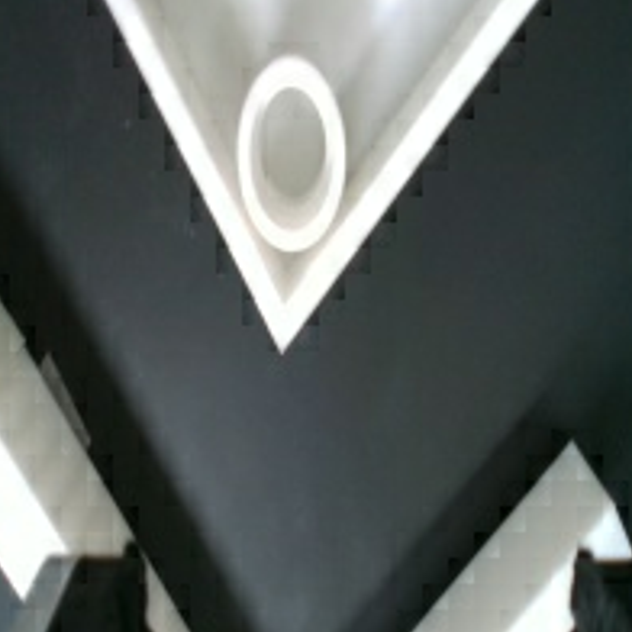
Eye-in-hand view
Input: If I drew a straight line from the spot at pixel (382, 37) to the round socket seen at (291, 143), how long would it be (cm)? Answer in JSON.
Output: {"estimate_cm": 3.7}
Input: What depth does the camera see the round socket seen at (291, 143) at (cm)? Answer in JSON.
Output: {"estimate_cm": 17.9}
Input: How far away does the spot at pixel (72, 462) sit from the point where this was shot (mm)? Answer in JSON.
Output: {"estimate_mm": 188}
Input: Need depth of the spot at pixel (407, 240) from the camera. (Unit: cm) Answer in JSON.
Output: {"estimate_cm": 18.8}
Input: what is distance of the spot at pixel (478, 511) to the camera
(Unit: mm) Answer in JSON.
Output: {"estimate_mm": 206}
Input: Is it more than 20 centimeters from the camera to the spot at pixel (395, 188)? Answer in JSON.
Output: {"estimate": false}
